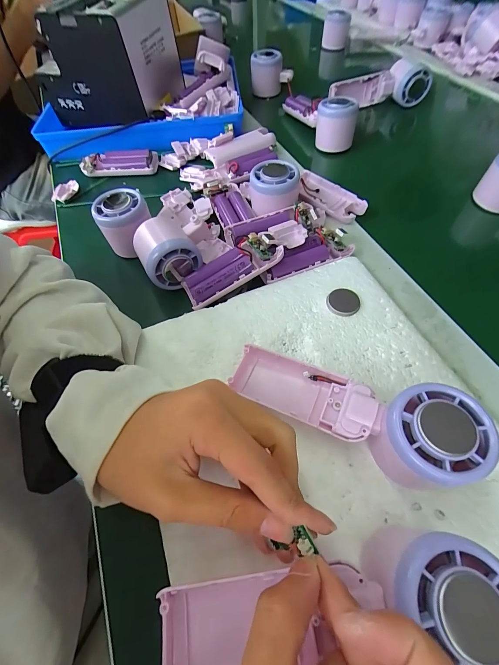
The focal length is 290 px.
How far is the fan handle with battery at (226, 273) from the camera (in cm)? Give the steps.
Opposite edges: (190, 301), (281, 245)
Physical size ≈ 10.7 cm
Apparent size = √((281 - 190)² + (301 - 245)²) = 107 px
Distance from the camera = focal length · physical size / apparent size = 290 · 10.7 / 107 = 29.0 cm
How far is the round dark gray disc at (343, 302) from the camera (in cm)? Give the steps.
Opposite edges: (326, 302), (360, 302)
Physical size ≈ 3.3 cm
Apparent size = 360 - 326 = 34 px
Distance from the camera = focal length · physical size / apparent size = 290 · 3.3 / 34 = 28.1 cm
